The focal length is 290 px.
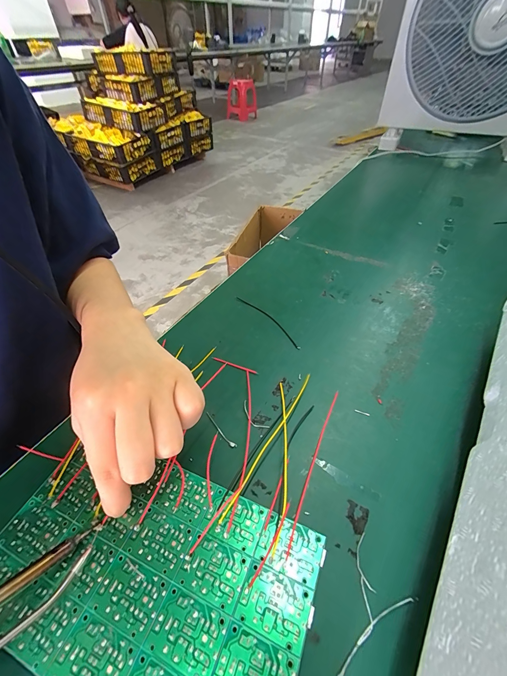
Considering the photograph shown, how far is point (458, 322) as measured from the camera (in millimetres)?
302

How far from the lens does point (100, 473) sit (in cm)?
15.0

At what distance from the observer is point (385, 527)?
17.8cm

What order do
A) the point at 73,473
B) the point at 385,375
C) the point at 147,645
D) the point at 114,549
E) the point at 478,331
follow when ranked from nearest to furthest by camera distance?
the point at 147,645 < the point at 114,549 < the point at 73,473 < the point at 385,375 < the point at 478,331

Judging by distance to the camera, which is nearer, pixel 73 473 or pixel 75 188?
pixel 73 473

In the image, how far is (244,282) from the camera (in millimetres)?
362

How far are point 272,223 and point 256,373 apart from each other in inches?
40.93

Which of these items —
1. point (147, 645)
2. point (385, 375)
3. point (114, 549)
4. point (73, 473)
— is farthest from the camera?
point (385, 375)

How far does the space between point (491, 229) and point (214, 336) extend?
1.558 ft

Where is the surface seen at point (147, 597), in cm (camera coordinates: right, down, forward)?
(-5.5, 13.3, 14.8)

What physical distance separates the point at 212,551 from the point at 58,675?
0.079 meters

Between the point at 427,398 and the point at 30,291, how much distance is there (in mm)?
334

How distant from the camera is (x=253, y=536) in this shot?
0.540 ft

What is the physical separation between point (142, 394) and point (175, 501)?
0.076 meters

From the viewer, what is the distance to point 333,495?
0.191 meters

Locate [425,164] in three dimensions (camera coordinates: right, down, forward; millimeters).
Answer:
(446, -452, 746)

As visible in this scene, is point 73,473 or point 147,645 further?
point 73,473

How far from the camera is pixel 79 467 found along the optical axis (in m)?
0.192

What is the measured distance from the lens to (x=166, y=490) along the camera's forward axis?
18.3cm

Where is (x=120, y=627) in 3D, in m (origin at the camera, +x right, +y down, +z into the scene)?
(-0.065, 0.141, 0.140)

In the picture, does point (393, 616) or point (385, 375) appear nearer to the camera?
point (393, 616)

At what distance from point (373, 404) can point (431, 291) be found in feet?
0.614

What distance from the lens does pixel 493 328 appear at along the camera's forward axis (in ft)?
0.951
